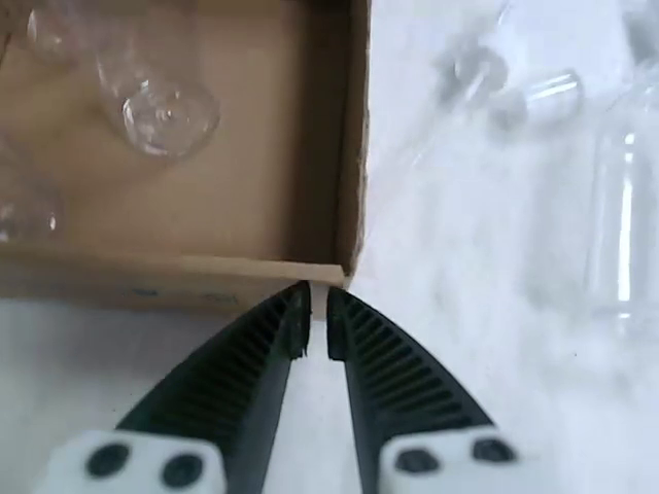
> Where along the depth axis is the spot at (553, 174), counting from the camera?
20.2 cm
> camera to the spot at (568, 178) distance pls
20.2 cm
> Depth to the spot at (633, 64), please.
22.4 cm
